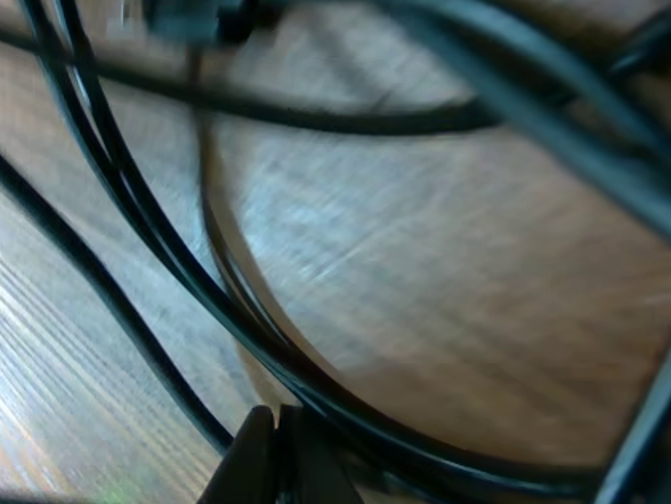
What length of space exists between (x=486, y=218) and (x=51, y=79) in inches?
3.94

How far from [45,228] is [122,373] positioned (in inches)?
1.79

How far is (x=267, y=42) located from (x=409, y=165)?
0.028 metres

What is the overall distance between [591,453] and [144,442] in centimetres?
11.7

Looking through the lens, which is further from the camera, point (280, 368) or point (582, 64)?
point (280, 368)

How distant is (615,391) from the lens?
0.065 meters

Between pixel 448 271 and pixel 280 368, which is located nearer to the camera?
pixel 448 271

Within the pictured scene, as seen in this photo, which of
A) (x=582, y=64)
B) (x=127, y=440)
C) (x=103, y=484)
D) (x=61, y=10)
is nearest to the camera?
(x=582, y=64)

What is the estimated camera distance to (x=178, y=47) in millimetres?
86

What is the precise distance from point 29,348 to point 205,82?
0.454 feet

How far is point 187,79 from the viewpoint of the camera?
0.087m

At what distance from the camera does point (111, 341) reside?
0.135 m

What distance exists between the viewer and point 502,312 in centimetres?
7.0

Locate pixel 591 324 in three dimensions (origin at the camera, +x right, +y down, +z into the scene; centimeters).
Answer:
(3.0, 0.8, 6.4)

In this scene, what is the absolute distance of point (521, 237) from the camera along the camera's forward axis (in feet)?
0.213

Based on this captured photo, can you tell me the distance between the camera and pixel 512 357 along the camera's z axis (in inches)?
2.80

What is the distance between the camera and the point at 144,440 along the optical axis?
143 mm

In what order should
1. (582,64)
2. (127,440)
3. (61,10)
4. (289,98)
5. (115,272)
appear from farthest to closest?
(127,440), (115,272), (61,10), (289,98), (582,64)

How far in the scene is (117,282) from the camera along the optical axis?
123 millimetres

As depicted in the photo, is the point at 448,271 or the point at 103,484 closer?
the point at 448,271

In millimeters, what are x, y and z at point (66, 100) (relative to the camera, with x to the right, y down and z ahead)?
(-61, -34, 110)

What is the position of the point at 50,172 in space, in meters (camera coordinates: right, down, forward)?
(-0.072, -0.020, 0.124)

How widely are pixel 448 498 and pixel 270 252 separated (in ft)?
0.161
